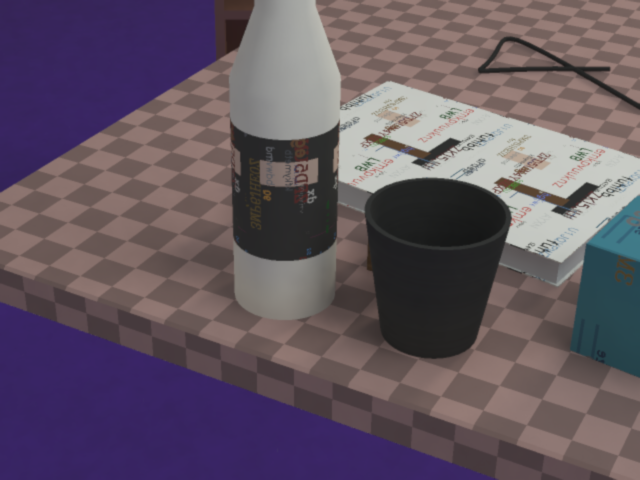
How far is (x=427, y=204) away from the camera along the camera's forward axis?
0.667 meters

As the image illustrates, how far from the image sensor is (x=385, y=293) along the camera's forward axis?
0.635 meters

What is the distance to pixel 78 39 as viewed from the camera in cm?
351.3

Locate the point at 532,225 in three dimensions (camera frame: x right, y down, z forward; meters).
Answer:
(0.134, -0.009, 0.738)

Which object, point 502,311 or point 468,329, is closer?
point 468,329

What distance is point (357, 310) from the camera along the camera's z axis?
68.6 cm

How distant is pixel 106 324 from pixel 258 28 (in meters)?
0.208

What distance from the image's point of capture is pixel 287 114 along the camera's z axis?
61.0 centimetres

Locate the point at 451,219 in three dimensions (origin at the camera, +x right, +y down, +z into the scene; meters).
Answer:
(0.075, -0.012, 0.668)

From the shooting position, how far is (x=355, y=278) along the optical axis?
715 millimetres

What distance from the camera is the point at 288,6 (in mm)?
595

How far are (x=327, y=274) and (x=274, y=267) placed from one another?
3.5 centimetres

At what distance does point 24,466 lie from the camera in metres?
1.903

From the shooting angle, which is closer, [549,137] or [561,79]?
[549,137]

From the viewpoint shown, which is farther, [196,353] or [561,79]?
[561,79]

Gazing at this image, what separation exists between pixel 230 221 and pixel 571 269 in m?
0.221

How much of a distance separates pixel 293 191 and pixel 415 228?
0.081 meters
